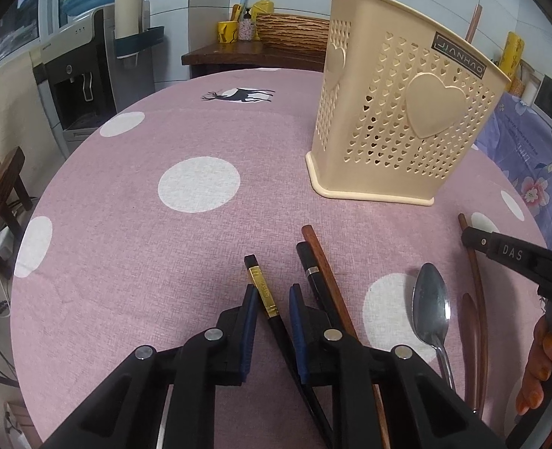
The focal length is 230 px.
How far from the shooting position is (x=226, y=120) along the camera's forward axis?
9.86 inches

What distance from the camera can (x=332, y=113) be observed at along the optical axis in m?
0.14

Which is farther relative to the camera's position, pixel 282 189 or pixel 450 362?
pixel 282 189

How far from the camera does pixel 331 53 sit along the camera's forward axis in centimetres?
12.5

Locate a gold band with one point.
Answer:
(264, 292)

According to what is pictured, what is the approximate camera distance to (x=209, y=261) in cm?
13.9

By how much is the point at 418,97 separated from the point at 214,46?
85.5 centimetres

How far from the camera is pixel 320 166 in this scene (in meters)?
0.18

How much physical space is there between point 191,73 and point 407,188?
826 millimetres

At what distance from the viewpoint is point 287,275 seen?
138 mm

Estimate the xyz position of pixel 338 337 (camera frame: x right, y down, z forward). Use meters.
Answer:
(0.022, 0.040, 0.073)

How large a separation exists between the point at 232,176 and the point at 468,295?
21.5cm

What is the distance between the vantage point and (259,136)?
9.09 inches

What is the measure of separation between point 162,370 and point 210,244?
94 millimetres

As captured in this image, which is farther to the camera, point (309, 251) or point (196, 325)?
point (309, 251)

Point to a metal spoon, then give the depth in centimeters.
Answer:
(430,311), 11.2 centimeters

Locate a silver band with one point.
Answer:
(312, 270)

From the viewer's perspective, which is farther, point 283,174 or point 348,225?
point 283,174

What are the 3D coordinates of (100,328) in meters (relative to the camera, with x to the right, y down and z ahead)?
(-0.108, 0.062, 0.100)

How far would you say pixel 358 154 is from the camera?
5.98 inches
